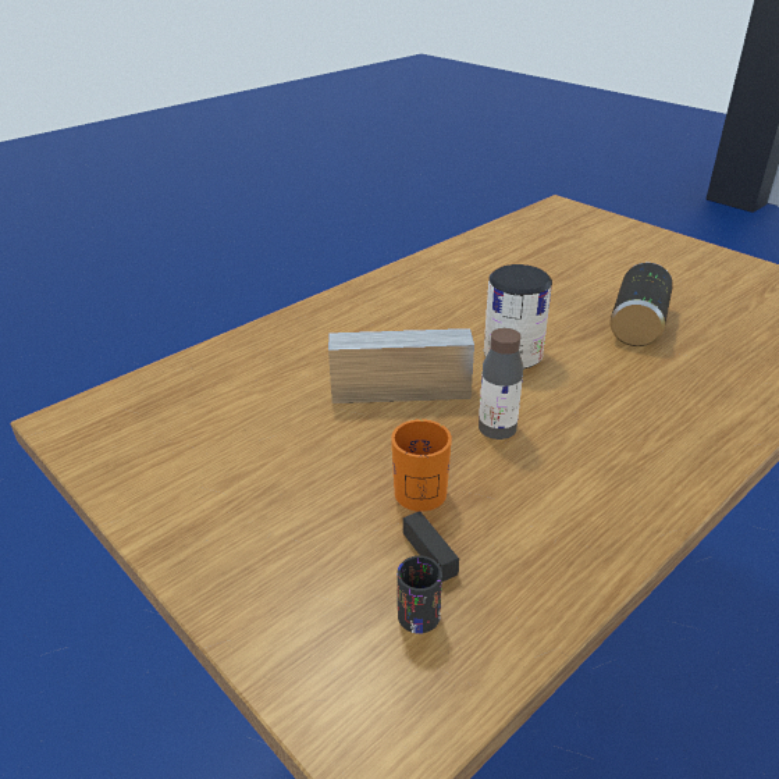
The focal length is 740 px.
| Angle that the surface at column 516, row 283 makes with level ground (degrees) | 2 |
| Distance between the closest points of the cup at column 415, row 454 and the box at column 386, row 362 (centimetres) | 12.6 |
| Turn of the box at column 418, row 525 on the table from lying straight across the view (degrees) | 61 |
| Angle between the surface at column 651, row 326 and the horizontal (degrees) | 90 |
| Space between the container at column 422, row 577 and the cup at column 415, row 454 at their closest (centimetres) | 10.1 |
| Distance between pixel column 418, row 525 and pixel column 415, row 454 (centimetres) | 8.9 |
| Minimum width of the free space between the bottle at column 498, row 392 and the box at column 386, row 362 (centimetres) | 3.7 |
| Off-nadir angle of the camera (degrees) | 55 |
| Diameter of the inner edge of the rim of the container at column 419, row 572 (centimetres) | 3.1 |
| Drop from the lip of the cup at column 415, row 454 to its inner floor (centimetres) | 6.7 |
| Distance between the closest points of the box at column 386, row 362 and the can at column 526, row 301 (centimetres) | 4.9 |
